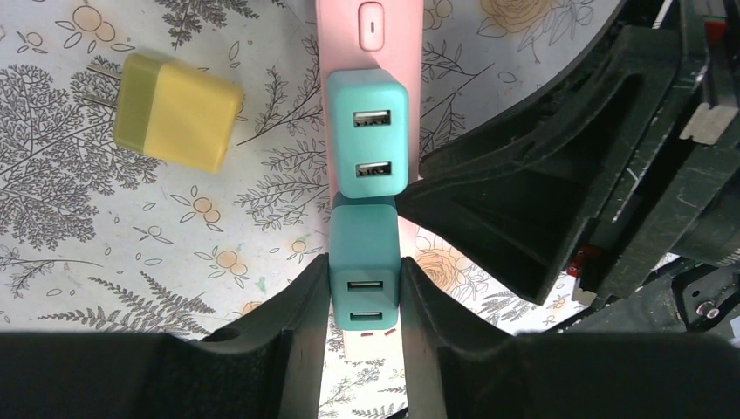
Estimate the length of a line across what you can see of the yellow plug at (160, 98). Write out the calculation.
True size ≈ 4.1 cm
Opposite edges: (143, 153), (172, 60)
Size in the image = √((172 - 143)² + (153 - 60)²) = 97 px
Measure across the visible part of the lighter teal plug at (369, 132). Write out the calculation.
True size ≈ 2.7 cm
Opposite edges: (330, 136), (409, 129)
Size in the image = √((409 - 330)² + (136 - 129)²) = 79 px
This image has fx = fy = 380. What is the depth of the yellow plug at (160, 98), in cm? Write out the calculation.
Distance = focal length · true size / size in the image = 380 · 4.1 / 97 = 16.1 cm
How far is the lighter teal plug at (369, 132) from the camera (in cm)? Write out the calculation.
Distance = focal length · true size / size in the image = 380 · 2.7 / 79 = 13.0 cm
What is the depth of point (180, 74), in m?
0.153
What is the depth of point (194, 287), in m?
0.228
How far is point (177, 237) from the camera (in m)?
0.212
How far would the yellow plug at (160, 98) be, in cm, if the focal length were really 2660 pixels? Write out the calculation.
Distance = focal length · true size / size in the image = 2660 · 4.1 / 97 = 112.4 cm
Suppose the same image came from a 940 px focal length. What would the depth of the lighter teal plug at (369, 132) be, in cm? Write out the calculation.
Distance = focal length · true size / size in the image = 940 · 2.7 / 79 = 32.1 cm
